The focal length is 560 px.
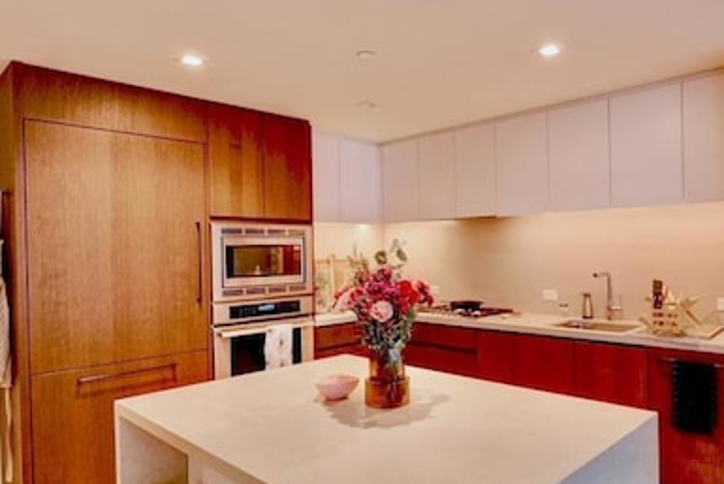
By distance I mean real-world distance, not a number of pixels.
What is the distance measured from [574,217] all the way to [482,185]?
0.66m

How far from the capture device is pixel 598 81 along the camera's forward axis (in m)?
2.88

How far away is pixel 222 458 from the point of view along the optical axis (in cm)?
142

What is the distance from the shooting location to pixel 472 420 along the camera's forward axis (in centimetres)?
157

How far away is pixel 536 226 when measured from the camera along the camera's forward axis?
379cm

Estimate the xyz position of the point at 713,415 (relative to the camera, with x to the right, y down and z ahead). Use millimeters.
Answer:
(1692, 834, 2419)

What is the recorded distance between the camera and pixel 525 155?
3512mm

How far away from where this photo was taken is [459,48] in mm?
2478

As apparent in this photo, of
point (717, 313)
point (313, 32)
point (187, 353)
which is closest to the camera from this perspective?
point (313, 32)

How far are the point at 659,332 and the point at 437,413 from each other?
168 centimetres

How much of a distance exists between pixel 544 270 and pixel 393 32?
6.86ft

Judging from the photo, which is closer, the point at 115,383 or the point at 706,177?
the point at 706,177

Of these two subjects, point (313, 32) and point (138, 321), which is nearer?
point (313, 32)

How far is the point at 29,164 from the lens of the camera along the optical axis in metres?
2.93

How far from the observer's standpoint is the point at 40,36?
2.55 m

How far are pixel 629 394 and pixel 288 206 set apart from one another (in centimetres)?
240

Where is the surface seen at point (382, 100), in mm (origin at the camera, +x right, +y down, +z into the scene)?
(147, -838, 3378)

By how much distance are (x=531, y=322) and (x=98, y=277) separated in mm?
2408

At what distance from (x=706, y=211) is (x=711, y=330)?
2.21 ft

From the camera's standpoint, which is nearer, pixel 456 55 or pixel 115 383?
pixel 456 55

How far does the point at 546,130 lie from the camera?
3390mm

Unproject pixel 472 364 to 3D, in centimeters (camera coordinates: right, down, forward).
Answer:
(73, 79, 353)

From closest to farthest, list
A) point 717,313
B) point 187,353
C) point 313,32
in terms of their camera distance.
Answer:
1. point 313,32
2. point 717,313
3. point 187,353
